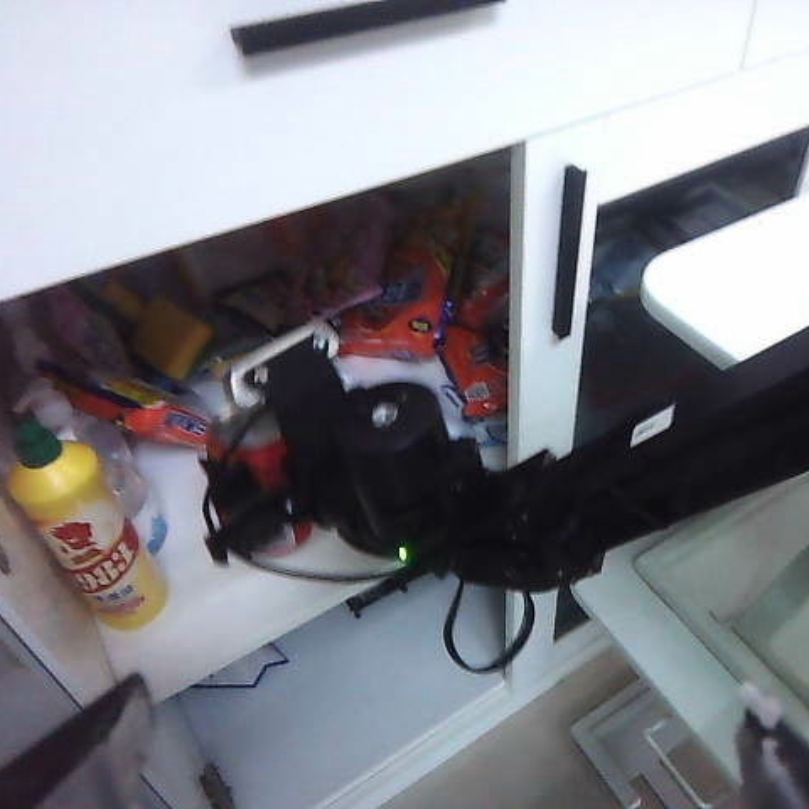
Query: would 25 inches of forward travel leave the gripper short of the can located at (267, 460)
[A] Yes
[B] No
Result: B
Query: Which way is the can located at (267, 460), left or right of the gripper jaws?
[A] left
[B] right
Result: A
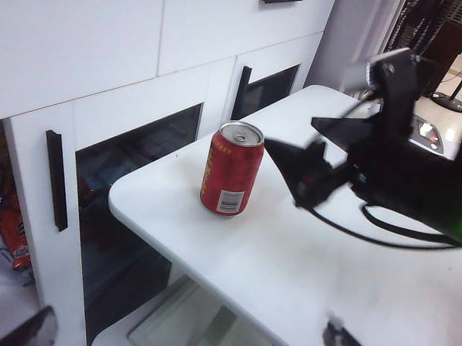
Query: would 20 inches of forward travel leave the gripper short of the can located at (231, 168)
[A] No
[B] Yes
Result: A
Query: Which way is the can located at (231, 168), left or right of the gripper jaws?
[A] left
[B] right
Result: B
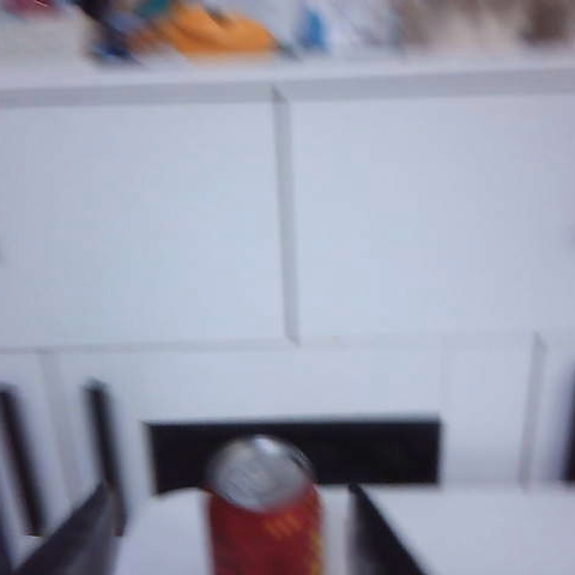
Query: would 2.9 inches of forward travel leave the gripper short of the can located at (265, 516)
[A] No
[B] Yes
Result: B
